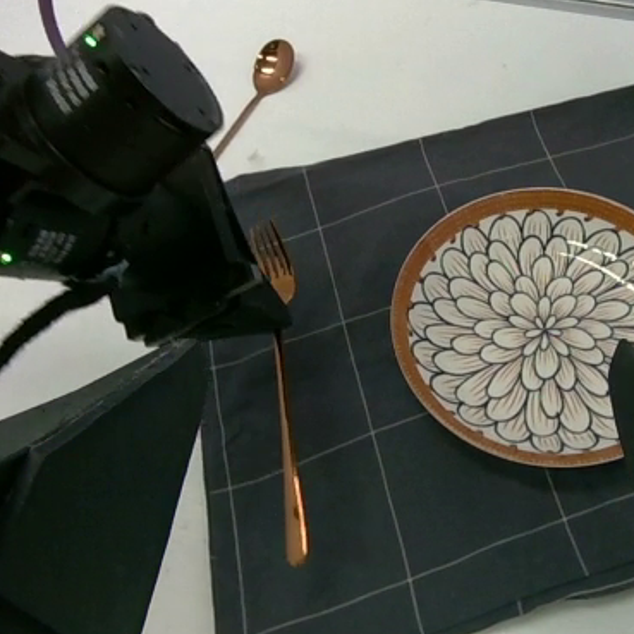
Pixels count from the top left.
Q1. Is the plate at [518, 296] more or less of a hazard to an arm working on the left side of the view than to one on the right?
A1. Less

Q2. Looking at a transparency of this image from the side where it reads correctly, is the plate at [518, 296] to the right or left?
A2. Right

